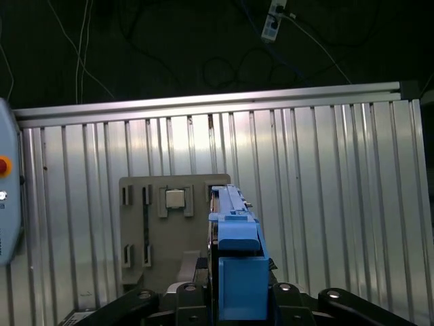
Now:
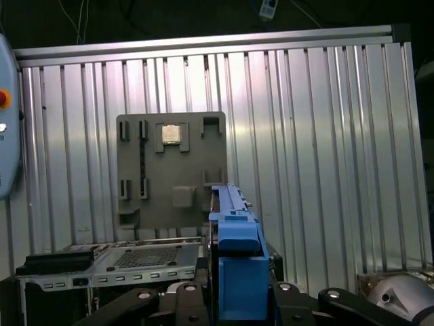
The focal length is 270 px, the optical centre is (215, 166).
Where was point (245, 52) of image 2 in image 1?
[251, 111]
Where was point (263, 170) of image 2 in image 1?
[269, 232]
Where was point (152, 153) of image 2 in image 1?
[155, 218]
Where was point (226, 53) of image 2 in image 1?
[231, 112]
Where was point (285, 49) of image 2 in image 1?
[292, 108]
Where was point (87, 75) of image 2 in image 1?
[89, 135]
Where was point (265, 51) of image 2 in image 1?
[271, 109]
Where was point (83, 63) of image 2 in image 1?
[84, 123]
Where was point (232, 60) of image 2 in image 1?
[238, 119]
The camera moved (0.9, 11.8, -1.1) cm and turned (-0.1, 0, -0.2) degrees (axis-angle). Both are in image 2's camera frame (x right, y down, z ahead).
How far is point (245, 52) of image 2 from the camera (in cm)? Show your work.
Match in image 1: (251, 111)
Lens distortion: small
Without the rotation = (251, 111) rotated by (0.1, 0, 0.2) degrees = (251, 111)
Parallax in y = 111 - 52 = 59 px
Pixels from centre = 111 - 166 = -55 px
Depth = (focal length * move down - pixels from centre * move ahead) / parallax = (270 * 11.8 - (-55) * (-1.1)) / 59 = (3186 - 60.5) / 59 = 3125.5 / 59 = 53.0 cm
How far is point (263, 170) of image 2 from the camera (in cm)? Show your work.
Match in image 1: (269, 232)
Lens distortion: small
Without the rotation = (269, 232) rotated by (0.1, 0, 0.2) degrees = (269, 232)
Parallax in y = 232 - 170 = 62 px
Pixels from centre = 232 - 166 = 66 px
Depth = (focal length * move down - pixels from centre * move ahead) / parallax = (270 * 11.8 - 66 * (-1.1)) / 62 = (3186 - (-72.6)) / 62 = 3258.6 / 62 = 52.6 cm
